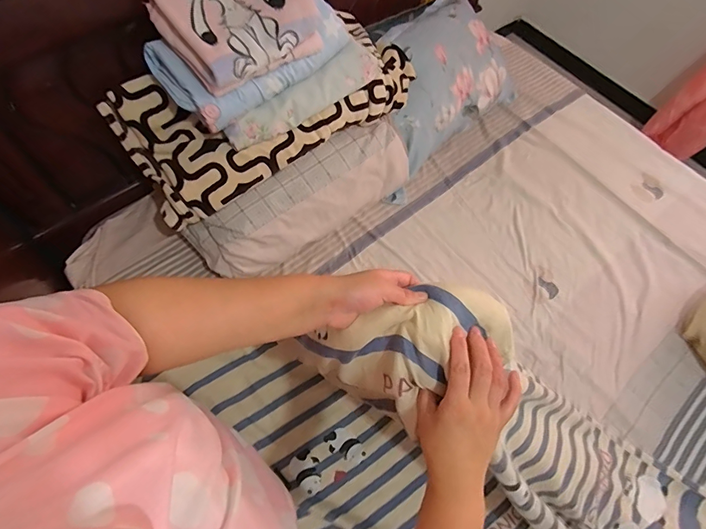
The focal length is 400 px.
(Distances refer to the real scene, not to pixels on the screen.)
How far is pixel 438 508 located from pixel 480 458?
0.07 m

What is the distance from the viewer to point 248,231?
3.275 ft

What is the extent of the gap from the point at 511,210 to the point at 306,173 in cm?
66.5

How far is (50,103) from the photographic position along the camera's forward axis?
0.85 meters

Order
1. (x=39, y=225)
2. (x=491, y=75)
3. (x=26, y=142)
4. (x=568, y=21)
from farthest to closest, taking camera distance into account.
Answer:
(x=568, y=21) → (x=491, y=75) → (x=39, y=225) → (x=26, y=142)

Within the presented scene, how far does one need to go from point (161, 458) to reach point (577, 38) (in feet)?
8.13

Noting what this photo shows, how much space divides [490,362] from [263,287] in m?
0.25

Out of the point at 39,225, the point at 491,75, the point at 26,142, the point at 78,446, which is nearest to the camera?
the point at 78,446

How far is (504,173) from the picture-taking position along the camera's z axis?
133.3cm

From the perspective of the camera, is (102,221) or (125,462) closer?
(125,462)

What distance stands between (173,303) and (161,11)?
722 mm

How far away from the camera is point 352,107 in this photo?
1001 mm

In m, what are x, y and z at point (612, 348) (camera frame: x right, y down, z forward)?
(0.685, 0.220, 1.126)

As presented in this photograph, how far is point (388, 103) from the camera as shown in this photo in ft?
3.58

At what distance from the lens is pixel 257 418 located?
0.94 metres

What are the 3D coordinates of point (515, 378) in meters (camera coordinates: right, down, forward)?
(0.178, 0.125, 0.463)

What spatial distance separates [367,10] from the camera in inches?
48.14

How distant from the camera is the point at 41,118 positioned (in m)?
0.86

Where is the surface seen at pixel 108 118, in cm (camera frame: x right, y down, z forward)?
(-55.6, -33.4, 86.9)

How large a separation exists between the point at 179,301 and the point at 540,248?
111.6 cm

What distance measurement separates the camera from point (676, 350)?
44.92 inches

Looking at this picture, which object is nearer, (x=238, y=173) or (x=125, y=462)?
(x=125, y=462)

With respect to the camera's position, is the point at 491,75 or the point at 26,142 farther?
the point at 491,75
